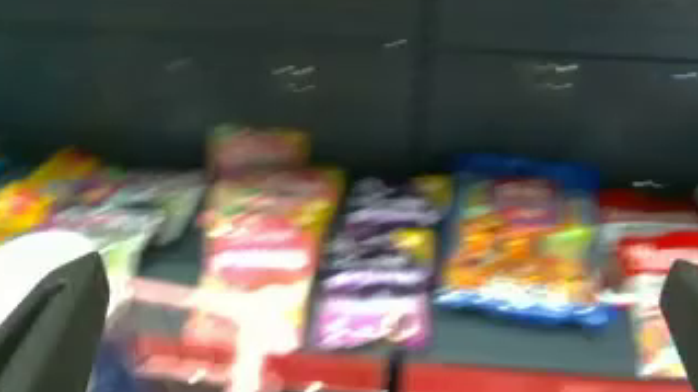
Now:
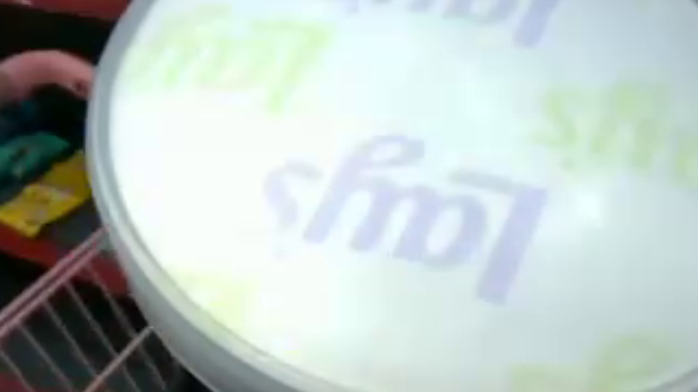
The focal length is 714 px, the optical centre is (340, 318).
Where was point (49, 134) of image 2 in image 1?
out of view
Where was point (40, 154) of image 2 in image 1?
out of view
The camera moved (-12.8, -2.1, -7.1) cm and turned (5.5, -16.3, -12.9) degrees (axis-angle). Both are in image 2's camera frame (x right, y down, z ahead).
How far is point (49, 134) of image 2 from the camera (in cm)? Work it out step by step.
In image 1: out of view, so can't triangulate
Depth by eye ≈ 121.9 cm
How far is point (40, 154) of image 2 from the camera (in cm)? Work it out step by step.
In image 1: out of view, so can't triangulate
Depth by eye ≈ 118.0 cm
